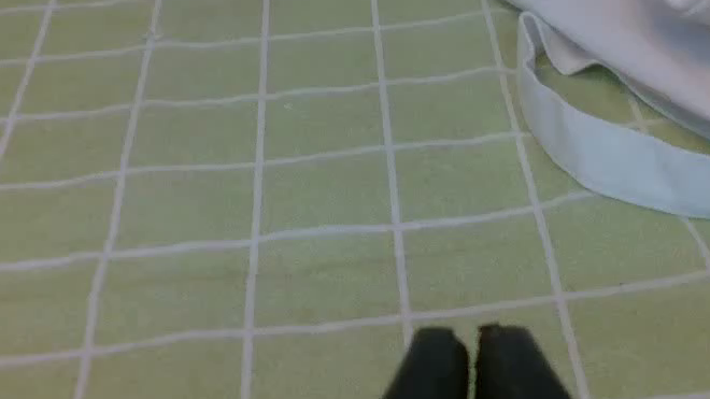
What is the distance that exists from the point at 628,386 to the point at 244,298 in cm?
11.6

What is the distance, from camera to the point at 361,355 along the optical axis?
28.0cm

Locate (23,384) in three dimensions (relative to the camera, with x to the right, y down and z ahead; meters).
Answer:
(-0.091, 0.051, 0.284)

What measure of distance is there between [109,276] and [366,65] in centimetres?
12.9

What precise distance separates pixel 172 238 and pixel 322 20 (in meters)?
0.127

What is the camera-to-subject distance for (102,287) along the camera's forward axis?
1.007 ft

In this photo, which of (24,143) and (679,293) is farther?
(24,143)

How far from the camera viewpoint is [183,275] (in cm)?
30.7

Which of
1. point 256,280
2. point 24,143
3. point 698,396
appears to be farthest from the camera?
point 24,143

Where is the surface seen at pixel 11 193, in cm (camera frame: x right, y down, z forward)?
(-11.4, -0.3, 34.1)

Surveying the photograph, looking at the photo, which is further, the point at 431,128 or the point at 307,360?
the point at 431,128

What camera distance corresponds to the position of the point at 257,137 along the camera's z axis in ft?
1.155

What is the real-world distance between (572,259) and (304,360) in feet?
0.287

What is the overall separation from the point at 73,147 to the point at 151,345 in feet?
0.321

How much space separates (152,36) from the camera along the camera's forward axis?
402mm

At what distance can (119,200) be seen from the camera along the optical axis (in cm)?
33.4

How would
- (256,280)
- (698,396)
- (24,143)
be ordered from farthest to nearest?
(24,143), (256,280), (698,396)

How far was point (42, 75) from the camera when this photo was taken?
387mm

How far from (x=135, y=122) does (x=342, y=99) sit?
0.076 metres

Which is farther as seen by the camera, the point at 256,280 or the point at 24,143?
the point at 24,143

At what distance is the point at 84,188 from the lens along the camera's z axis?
34.0 cm

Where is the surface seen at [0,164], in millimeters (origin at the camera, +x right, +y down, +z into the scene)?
(-122, -13, 352)

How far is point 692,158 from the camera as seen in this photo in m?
0.290
